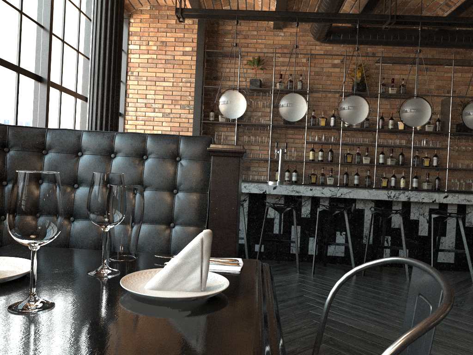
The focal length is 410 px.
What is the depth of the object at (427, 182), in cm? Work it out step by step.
Opposite edges: (427, 172), (427, 189)
Physical size ≈ 28.5 cm
Size in the image = 189 - 172 = 17 px
Depth = focal length * physical size / size in the image = 410 * 28.5 / 17 = 687.4 cm
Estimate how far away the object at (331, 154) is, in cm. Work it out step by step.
Opposite edges: (331, 144), (330, 162)
Physical size ≈ 29.1 cm
Size in the image = sqrt((331 - 330)^2 + (162 - 144)^2) = 18 px
Depth = focal length * physical size / size in the image = 410 * 29.1 / 18 = 662.8 cm
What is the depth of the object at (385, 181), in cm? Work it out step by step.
Opposite edges: (384, 172), (384, 188)
Physical size ≈ 25.4 cm
Size in the image = 188 - 172 = 16 px
Depth = focal length * physical size / size in the image = 410 * 25.4 / 16 = 650.9 cm
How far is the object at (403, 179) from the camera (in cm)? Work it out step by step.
Opposite edges: (403, 171), (403, 189)
Physical size ≈ 29.2 cm
Size in the image = 189 - 171 = 18 px
Depth = focal length * physical size / size in the image = 410 * 29.2 / 18 = 665.1 cm
